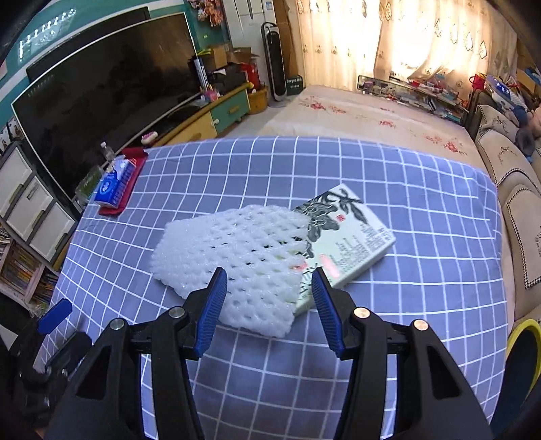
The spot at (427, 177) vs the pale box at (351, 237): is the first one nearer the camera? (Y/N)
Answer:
N
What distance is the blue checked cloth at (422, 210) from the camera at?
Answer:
The blue checked cloth at (422, 210) sits 17.6 centimeters from the camera.
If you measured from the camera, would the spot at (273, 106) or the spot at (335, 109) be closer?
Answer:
Of the spot at (273, 106) and the spot at (335, 109), the one in front from the camera's view is the spot at (335, 109).
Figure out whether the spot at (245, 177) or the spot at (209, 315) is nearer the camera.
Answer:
From the camera's viewpoint, the closer of the spot at (209, 315) and the spot at (245, 177) is the spot at (209, 315).
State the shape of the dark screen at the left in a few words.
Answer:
Flat and rectangular
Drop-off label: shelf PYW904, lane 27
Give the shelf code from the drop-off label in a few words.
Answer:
Shelf PYW904
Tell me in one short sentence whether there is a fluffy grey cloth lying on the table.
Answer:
Yes, a fluffy grey cloth is lying on the table.
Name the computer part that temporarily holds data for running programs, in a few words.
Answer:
RAM (random-access memory)
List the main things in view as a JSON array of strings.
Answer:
["grey cloth", "box", "table covering", "screen", "sofa", "curtain", "gripper fingers"]
